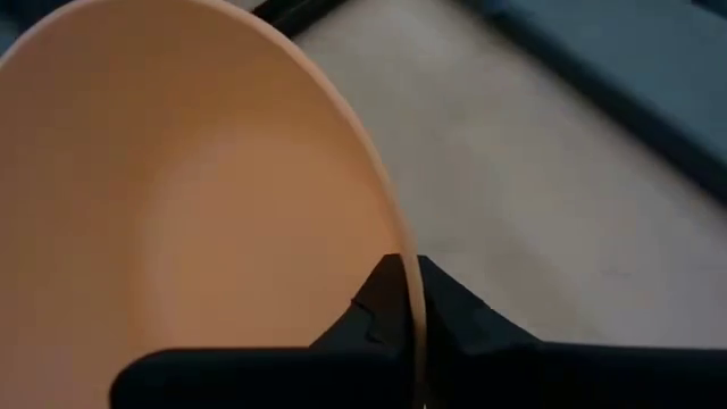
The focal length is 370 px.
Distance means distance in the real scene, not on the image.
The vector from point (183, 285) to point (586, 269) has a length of 27.6 centimeters.
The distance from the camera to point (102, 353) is 16.0 centimeters.
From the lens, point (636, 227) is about 28.0 centimeters away.
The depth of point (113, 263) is 16.8 centimeters.
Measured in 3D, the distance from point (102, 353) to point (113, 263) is 4.0 centimeters.
